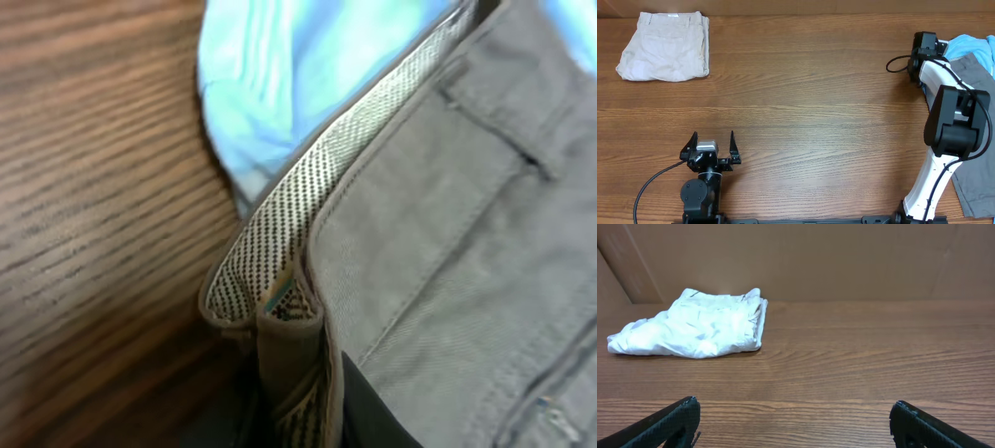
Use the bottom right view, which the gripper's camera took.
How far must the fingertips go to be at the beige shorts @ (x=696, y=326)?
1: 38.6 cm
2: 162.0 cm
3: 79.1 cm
1: 38.6 cm

